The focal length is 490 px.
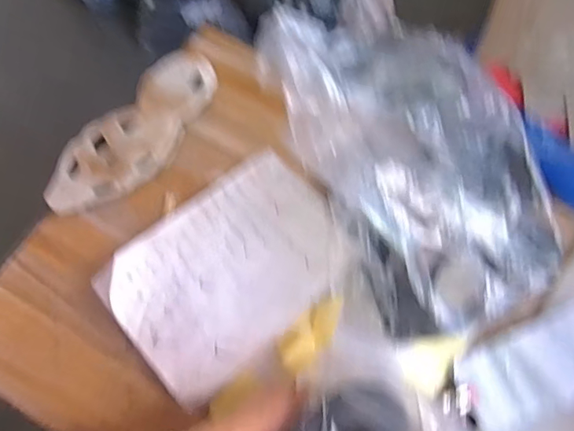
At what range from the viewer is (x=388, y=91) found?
606 mm

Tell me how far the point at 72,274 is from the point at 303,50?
0.410 meters

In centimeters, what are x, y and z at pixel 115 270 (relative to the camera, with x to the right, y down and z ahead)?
(-21.3, 6.8, 61.0)

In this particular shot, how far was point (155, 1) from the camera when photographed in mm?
1507

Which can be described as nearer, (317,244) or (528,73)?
(317,244)

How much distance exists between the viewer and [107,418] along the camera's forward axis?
0.575 metres

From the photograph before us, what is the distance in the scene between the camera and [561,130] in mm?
1069

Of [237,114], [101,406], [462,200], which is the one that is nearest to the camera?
[462,200]

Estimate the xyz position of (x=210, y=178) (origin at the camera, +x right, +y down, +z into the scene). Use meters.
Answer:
(-0.109, -0.053, 0.699)

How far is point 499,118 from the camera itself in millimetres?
573

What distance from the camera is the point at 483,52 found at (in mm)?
1157

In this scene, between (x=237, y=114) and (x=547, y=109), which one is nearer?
(x=237, y=114)

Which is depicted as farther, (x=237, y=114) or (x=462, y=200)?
(x=237, y=114)

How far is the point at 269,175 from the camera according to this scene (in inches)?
27.13

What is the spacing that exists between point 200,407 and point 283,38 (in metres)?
0.416

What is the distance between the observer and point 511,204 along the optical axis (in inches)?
22.32

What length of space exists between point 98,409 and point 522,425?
500 mm

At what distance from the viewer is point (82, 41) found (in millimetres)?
1749

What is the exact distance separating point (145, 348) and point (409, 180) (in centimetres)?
36.7

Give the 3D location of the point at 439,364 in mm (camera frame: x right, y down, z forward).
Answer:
(190, 185, 609)

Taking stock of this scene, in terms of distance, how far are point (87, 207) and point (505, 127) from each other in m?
0.529

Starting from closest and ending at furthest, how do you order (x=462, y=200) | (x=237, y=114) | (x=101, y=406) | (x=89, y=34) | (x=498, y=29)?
1. (x=462, y=200)
2. (x=101, y=406)
3. (x=237, y=114)
4. (x=498, y=29)
5. (x=89, y=34)

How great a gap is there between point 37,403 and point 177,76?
0.454 metres
